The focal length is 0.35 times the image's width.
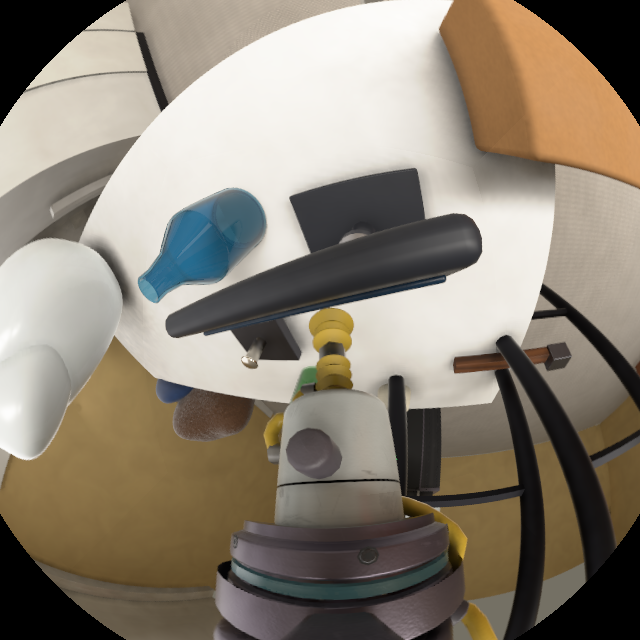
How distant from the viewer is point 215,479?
1.80 m

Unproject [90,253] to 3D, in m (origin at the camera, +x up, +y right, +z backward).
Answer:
(0.158, -0.545, -0.319)

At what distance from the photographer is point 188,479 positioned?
1.51 meters

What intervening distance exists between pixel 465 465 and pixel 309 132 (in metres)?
4.63

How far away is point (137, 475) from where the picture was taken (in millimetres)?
1064

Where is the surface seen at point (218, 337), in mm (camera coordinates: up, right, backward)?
(-43, -251, -519)

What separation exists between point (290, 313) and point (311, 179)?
0.22 meters

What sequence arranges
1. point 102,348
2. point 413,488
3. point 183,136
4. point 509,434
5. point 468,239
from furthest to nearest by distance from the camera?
point 509,434 > point 413,488 > point 102,348 > point 183,136 > point 468,239

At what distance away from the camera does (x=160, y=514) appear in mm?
1087

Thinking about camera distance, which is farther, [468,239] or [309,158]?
[309,158]

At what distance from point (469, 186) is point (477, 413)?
8.295 feet

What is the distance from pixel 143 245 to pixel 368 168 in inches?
18.24

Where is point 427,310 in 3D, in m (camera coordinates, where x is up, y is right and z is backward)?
(0.015, 0.167, -0.322)

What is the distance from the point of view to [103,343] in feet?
1.24

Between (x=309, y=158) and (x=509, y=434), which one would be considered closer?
(x=309, y=158)

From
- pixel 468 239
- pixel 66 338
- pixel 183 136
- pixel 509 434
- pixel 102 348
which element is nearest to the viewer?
pixel 468 239

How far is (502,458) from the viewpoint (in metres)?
2.56

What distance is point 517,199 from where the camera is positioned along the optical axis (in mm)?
170

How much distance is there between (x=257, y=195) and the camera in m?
0.26

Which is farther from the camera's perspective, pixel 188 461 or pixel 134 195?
pixel 188 461

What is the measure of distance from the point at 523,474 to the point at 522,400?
236.5 cm

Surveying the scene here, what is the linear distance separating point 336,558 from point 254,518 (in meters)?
3.51

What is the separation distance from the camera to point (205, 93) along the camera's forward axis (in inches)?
6.20
